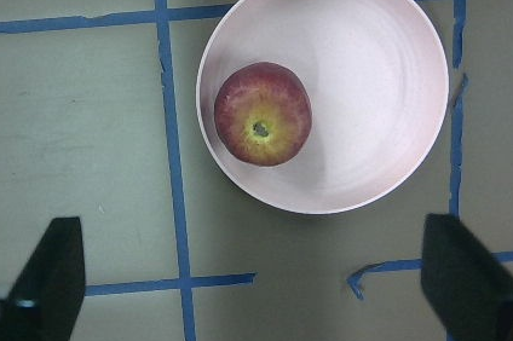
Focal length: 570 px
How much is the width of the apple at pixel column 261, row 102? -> 6.8cm
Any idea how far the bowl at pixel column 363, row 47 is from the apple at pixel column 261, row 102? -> 11.7cm
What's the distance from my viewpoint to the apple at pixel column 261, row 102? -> 39.3cm
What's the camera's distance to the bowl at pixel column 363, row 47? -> 45.7cm
